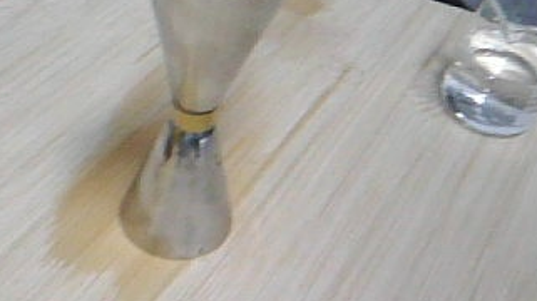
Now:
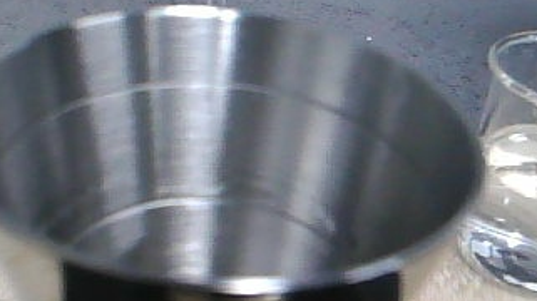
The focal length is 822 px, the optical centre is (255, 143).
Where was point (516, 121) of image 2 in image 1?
[485, 16]
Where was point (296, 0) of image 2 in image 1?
out of view
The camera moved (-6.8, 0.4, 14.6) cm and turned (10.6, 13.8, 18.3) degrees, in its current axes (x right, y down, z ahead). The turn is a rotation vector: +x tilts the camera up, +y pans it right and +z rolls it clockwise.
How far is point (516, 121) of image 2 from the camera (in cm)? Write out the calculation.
Same point in image 1: (485, 16)
Lens distortion: small
Without the rotation = (485, 16) rotated by (-10.6, -13.8, -18.3) degrees = (257, 137)
Shift in x = 257 − 516 = -259 px
Pixels from centre = 257 − 255 = 2 px
Depth = (focal length × move right − pixels from centre × move ahead) ÷ shift = (822 × (-6.8) − 2 × 14.6) ÷ (-259) = (-5589.6 − 29.2) ÷ (-259) = -5618.8 ÷ (-259) = 21.7 cm
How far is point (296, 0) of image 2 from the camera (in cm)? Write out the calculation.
Same point in image 1: out of view, so can't triangulate
Estimated depth ≈ 45.9 cm
